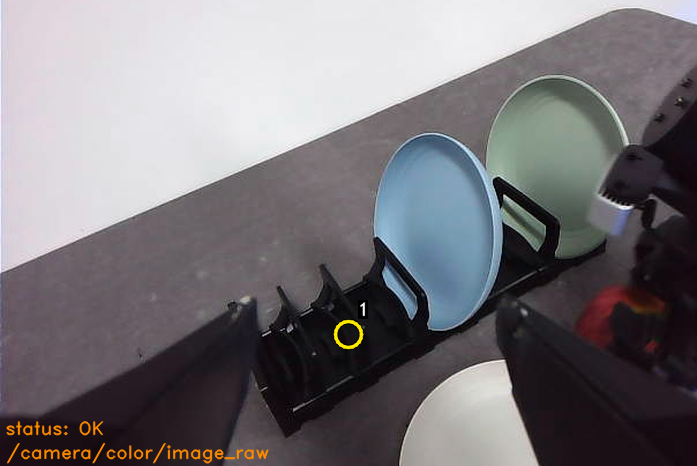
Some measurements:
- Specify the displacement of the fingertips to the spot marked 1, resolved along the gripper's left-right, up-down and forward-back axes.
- left by 1.3 in, down by 9.8 in, forward by 14.2 in
